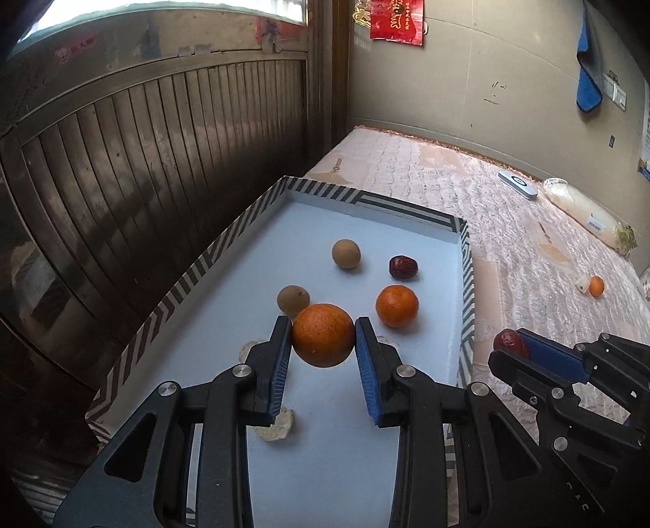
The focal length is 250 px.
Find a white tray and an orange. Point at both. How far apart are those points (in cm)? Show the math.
White tray: pixel (330, 475), depth ≈ 11.6 cm
Orange: pixel (323, 330), depth ≈ 10.8 cm
Offset in the image plane ≈ 10.3 cm
Depth offset = 11.6 - 10.8 = 0.8 cm
Total distance = sqrt(offset in the image plane^2 + depth offset^2) = sqrt(10.3^2 + 0.8^2) = 10.3 cm
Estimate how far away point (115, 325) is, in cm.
21.0
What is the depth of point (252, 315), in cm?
19.8
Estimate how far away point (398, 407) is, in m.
0.065
